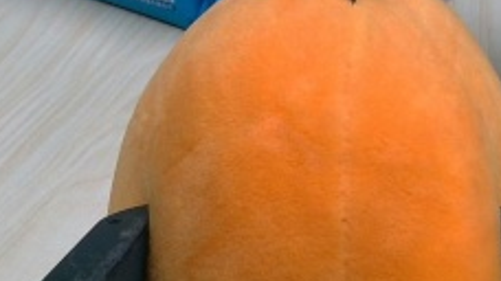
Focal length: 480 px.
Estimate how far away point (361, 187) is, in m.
0.067
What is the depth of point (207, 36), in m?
0.085
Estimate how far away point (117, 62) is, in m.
0.272
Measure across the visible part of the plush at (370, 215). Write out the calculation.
Actual span: about 5.7 cm
Edge pixels: (150, 215), (499, 215)
Span in the image = 499 - 150 = 349 px
